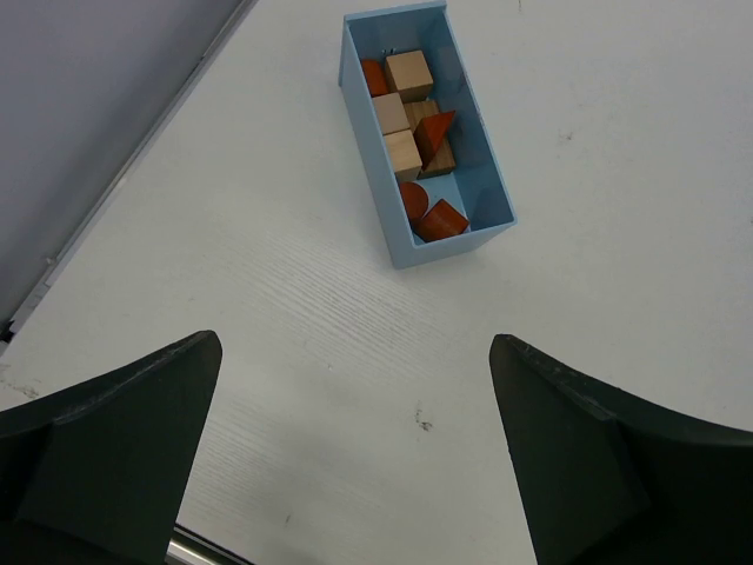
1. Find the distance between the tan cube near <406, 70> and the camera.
Estimated at 35.7 cm.
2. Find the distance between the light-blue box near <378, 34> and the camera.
Estimated at 33.7 cm.
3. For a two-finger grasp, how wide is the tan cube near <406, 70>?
Looks like 3.4 cm.
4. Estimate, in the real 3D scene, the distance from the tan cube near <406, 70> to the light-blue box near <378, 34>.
It's about 3.5 cm.
